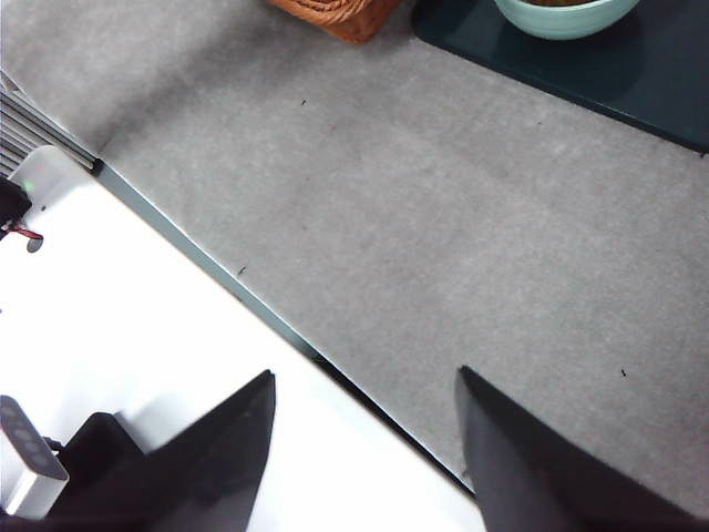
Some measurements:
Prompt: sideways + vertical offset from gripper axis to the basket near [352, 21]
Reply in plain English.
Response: It needs 0.008 meters to the left and 0.107 meters up.

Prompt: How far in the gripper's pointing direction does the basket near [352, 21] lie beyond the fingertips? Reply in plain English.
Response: 0.327 meters.

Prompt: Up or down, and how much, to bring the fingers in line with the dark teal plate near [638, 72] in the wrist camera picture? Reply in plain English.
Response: Should be 0.070 meters up.

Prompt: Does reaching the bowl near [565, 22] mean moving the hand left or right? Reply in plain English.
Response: Looks like right.

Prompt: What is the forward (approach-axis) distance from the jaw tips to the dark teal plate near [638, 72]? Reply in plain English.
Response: 0.265 meters along the approach axis.

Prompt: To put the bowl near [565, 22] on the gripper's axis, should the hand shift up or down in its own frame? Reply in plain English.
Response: To aim directly at the bowl near [565, 22], the end effector must shift, in its own frame, up.

